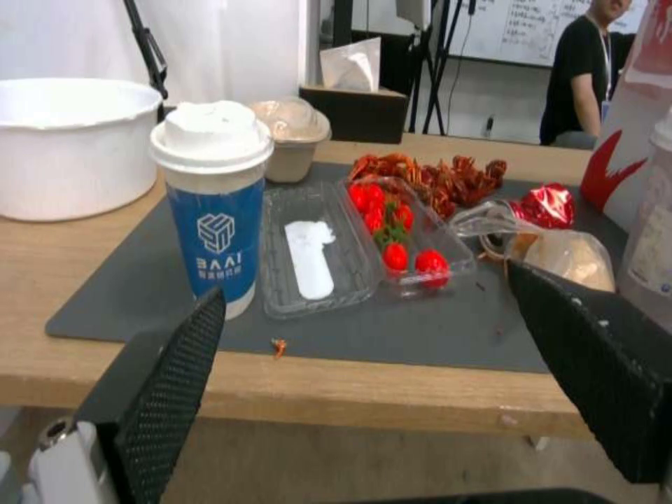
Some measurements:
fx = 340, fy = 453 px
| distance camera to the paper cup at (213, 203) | 0.245 metres |
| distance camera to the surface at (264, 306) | 0.313 metres |
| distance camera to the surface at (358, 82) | 0.736 metres |
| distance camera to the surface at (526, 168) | 0.702 metres |
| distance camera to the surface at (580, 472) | 1.128 metres |
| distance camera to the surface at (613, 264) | 0.423 metres |
